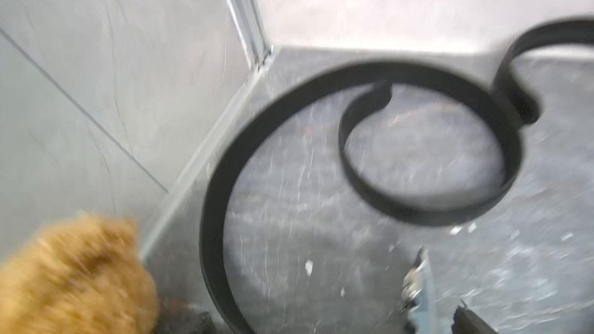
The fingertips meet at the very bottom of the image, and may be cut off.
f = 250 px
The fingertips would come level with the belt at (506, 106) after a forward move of 20.0 cm.
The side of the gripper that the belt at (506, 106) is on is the right.
